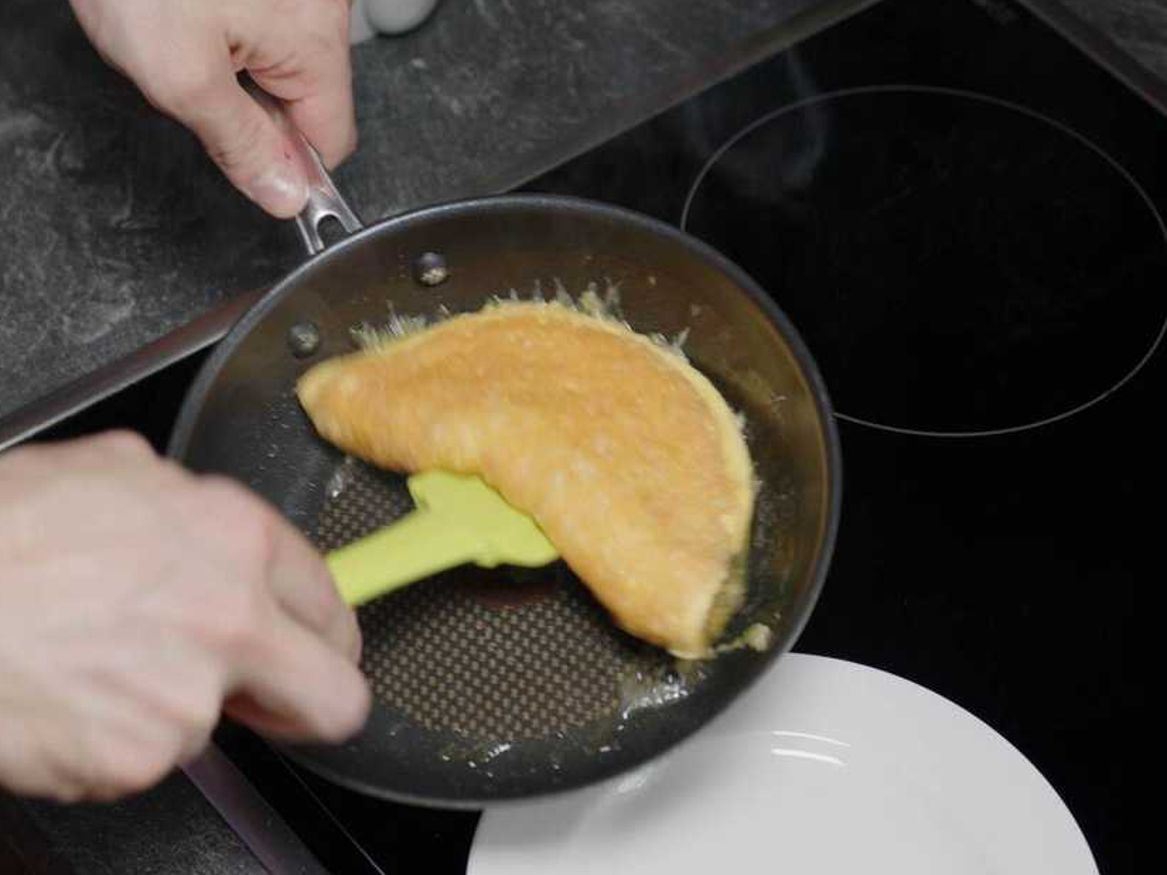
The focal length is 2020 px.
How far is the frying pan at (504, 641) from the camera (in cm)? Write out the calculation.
Edge pixels: (167, 451), (840, 451)
Actual size ≈ 26.8 cm
Size in pixels = 840 − 167 = 673 px
Depth = focal length × actual size ÷ size in pixels = 2020 × 26.8 ÷ 673 = 80.4 cm
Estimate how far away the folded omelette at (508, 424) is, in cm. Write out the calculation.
Edge pixels: (316, 363), (728, 624)
Actual size ≈ 19.4 cm
Size in pixels = √((728 − 316)² + (624 − 363)²) = 488 px
Depth = focal length × actual size ÷ size in pixels = 2020 × 19.4 ÷ 488 = 80.3 cm
